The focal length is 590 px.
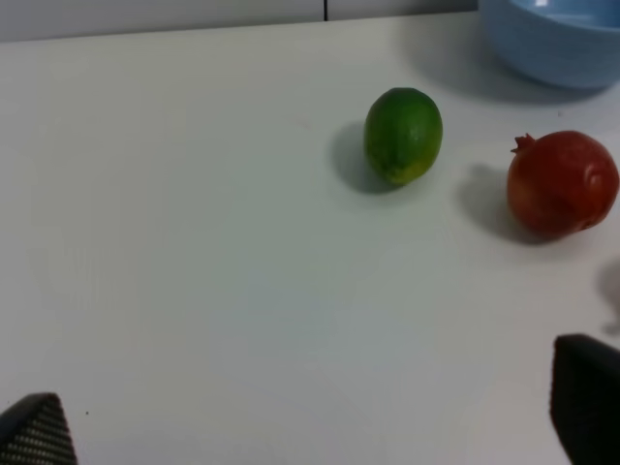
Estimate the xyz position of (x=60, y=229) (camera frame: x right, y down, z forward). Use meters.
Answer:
(-0.193, 0.000, 0.461)

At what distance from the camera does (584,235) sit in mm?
446

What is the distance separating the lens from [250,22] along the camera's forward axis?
0.647 metres

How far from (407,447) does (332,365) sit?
67mm

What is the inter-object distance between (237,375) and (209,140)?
23.2cm

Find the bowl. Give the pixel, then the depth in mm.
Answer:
(542, 52), 509 mm

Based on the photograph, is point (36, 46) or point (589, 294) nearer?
point (589, 294)

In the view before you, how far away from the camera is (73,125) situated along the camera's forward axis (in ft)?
1.781

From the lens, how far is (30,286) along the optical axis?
426 mm

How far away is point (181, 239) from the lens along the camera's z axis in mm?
452

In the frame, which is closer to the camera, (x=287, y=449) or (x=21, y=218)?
(x=287, y=449)

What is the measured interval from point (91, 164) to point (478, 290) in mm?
334

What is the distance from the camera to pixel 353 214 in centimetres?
46.5

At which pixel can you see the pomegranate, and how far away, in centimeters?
[562, 183], 39.5 centimeters

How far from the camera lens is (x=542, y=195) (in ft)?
1.318

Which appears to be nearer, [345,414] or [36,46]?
[345,414]

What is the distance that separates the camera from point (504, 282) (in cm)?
42.0

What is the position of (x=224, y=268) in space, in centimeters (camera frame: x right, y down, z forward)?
(-6.2, 2.9, 43.2)

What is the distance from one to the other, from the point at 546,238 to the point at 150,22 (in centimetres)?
45.7
